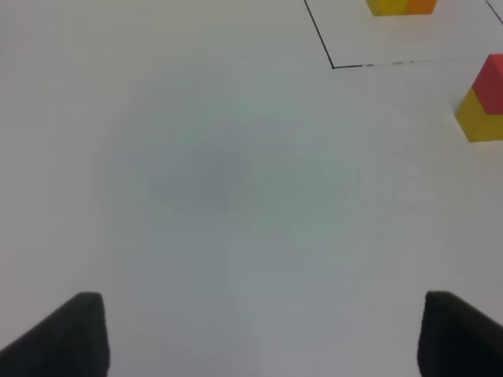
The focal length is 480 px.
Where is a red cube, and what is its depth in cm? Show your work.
Pixel: (488, 86)
Opposite edges: (487, 58), (487, 112)
Size in the image = 112 − 58 = 54 px
Physical size ≈ 4.7 cm
Depth = focal length × physical size ÷ size in the image = 480 × 4.7 ÷ 54 = 41.8 cm
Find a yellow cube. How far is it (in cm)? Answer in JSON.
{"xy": [481, 126], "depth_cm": 44.0}
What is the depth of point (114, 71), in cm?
49.6
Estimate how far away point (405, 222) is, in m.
0.40
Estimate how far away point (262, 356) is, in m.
0.33
